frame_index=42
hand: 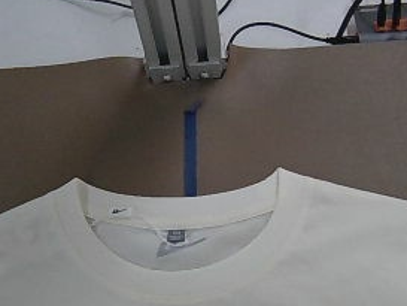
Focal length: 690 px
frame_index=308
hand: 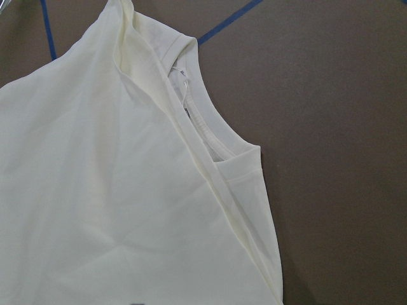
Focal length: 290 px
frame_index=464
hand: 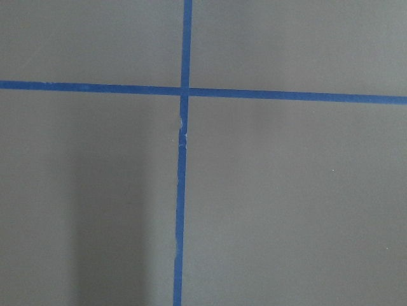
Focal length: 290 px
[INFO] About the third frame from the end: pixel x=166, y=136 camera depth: 57.7cm
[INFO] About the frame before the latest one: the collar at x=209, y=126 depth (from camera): 30.8cm
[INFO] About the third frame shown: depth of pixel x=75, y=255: 35.5cm
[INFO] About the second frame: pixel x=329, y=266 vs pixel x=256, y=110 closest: pixel x=329, y=266
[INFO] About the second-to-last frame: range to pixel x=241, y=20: 34.1cm
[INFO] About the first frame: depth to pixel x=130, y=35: 76.7cm
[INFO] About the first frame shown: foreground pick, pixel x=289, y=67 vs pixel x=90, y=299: pixel x=90, y=299
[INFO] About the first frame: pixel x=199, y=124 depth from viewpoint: 58.0cm
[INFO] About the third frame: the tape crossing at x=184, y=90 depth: 36.0cm
